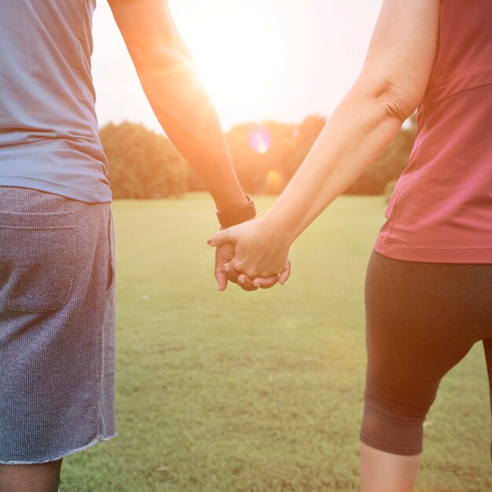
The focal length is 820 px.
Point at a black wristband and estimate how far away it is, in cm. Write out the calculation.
Location: (236, 214)
Edge pixels: (218, 221), (255, 207)
Span in pixels = √((255 − 218)² + (221 − 207)²) = 40 px
Physical span ≈ 6.5 cm
Distance from the camera = focal length × physical span ÷ span in pixels = 820 × 6.5 ÷ 40 = 133.2 cm
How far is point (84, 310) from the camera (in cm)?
114.4
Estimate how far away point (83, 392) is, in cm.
115.5
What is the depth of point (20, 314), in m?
1.114
